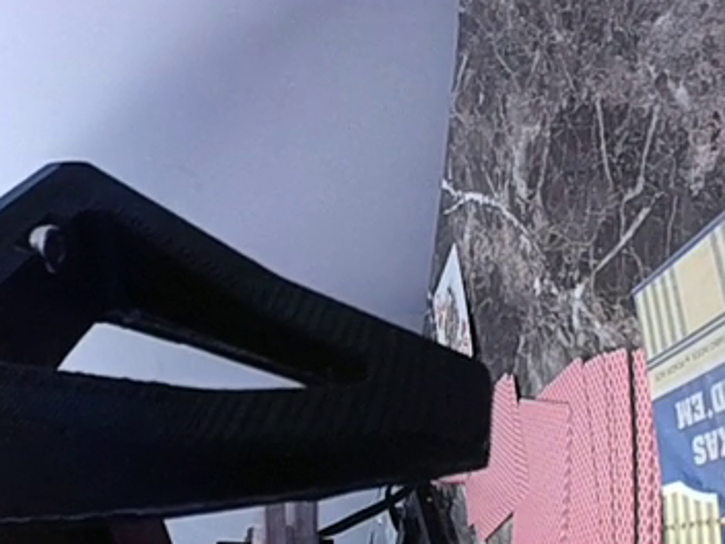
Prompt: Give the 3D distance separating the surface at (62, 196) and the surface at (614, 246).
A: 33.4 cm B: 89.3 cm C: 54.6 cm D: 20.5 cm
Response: D

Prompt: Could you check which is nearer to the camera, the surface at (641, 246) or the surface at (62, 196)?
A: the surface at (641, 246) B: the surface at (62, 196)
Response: B

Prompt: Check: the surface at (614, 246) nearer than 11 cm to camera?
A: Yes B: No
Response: B

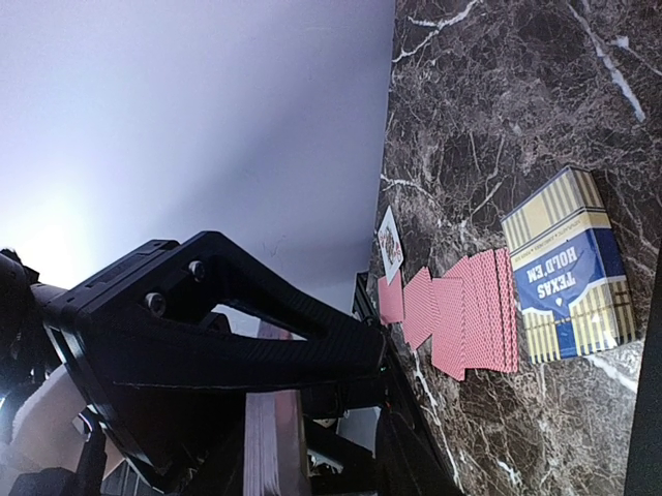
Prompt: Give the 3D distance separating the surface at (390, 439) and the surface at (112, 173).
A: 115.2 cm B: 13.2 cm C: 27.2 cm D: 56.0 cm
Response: D

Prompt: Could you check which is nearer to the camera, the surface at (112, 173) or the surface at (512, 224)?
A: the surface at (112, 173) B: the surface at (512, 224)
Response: B

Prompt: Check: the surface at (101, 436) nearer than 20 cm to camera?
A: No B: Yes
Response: B

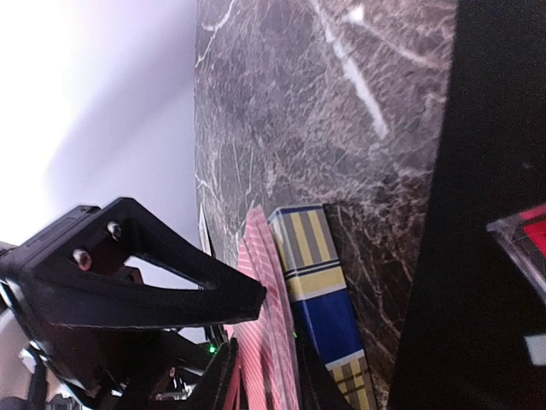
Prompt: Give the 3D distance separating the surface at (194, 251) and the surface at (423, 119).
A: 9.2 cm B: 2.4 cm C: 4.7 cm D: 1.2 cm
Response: A

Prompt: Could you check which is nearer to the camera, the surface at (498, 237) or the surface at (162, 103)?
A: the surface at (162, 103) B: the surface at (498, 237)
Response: B

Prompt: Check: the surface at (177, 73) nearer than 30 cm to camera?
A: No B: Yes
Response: A

